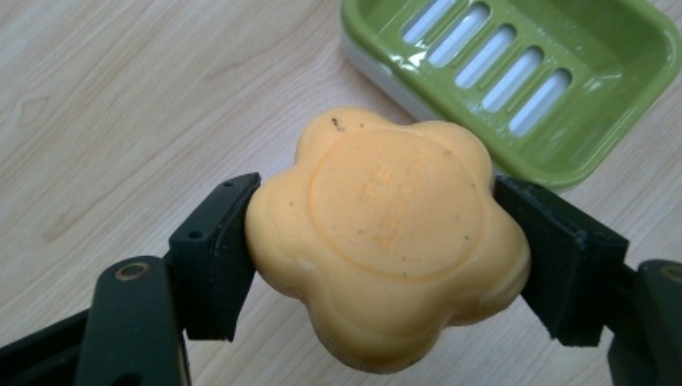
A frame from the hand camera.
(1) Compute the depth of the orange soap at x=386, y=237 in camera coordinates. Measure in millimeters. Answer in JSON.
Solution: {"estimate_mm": 66}
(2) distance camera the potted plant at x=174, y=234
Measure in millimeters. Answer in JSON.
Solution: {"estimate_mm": null}
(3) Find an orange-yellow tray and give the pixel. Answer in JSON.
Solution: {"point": null}
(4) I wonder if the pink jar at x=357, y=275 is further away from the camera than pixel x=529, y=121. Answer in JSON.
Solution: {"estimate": null}
